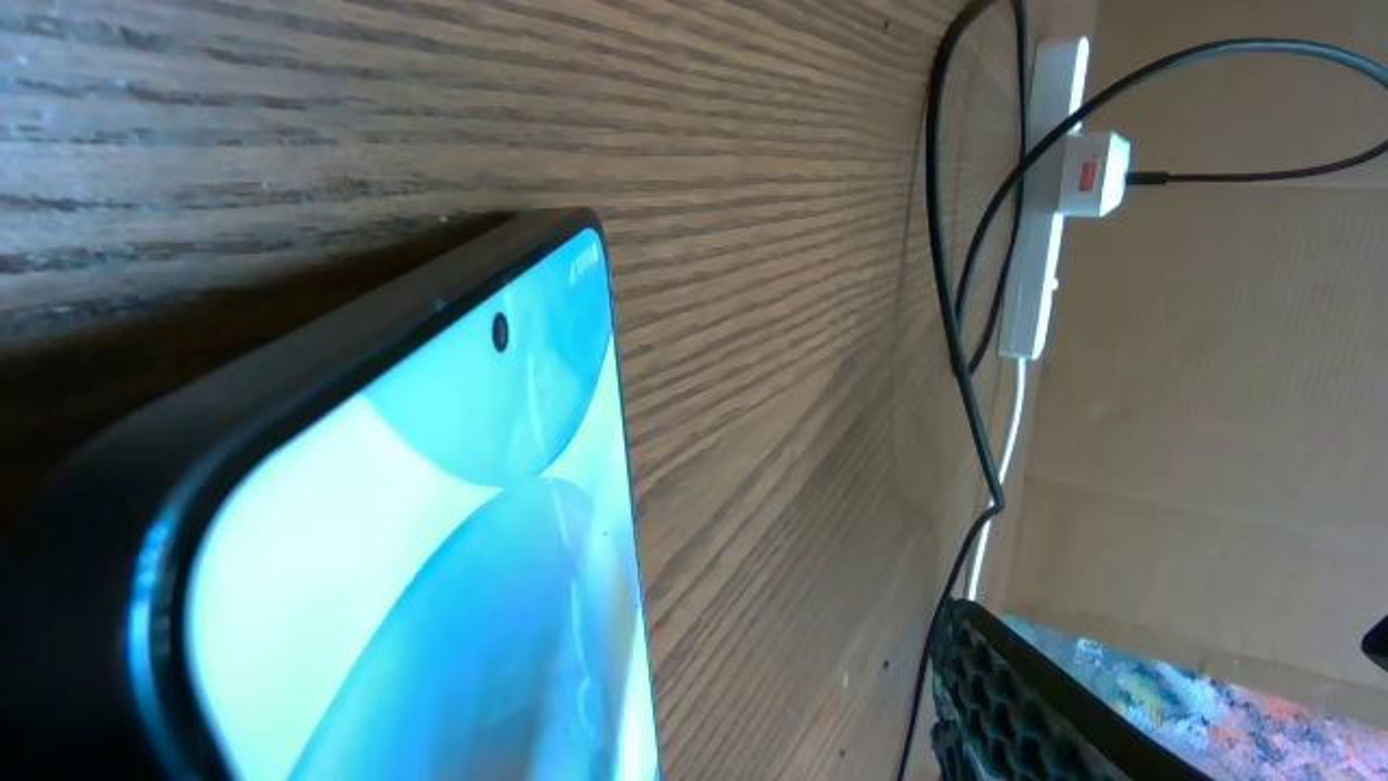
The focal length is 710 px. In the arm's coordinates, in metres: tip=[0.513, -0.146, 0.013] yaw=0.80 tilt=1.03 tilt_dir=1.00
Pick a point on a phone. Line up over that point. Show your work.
Phone: at (319, 597)
Going straight down, the gripper lands at: (551, 586)
Gap right in the image ~ -0.048 m
Gap up in the image ~ 0.033 m
Image right, in the arm's axes = (cos(yaw), sin(yaw)) = (cos(0.80), sin(0.80)) = (0.697, 0.717)
Image up, in the arm's axes = (-sin(yaw), cos(yaw)) = (-0.717, 0.697)
Move = gap right * image right + gap up * image up = -0.048 * (0.697, 0.717) + 0.033 * (-0.717, 0.697) = (-0.057, -0.011) m
Target = tip + move = (0.513, -0.146) + (-0.057, -0.011) = (0.456, -0.157) m
Length of the move = sqrt((-0.057)**2 + (-0.011)**2) = 0.058 m
Lined up before the move (within 0.02 m)? 0.058 >= 0.02, so no
